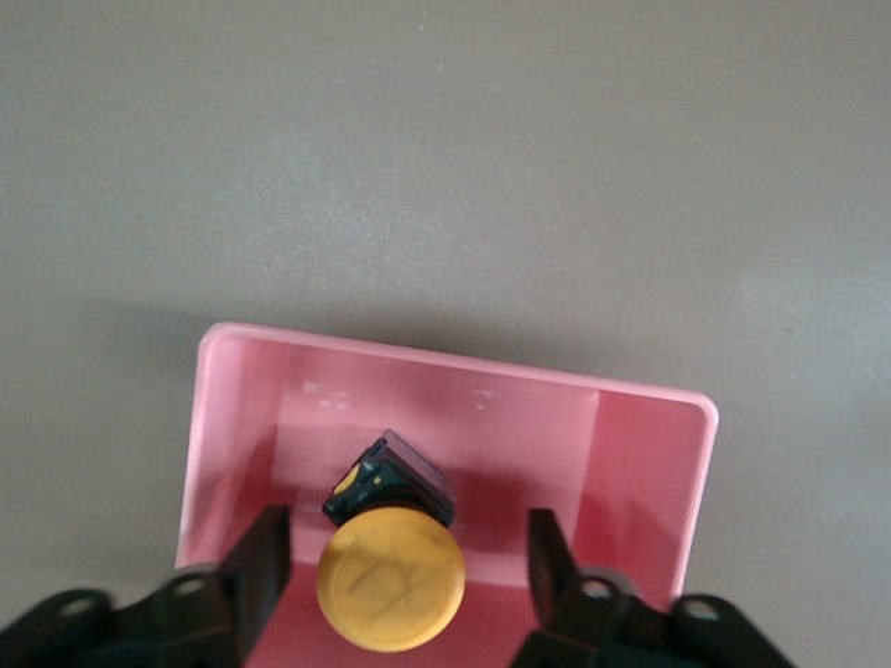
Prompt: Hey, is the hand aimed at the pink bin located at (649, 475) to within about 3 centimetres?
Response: no

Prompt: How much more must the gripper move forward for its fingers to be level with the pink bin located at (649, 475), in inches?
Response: about 0.7 inches

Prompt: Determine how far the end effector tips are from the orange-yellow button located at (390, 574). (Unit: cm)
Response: about 2.6 centimetres

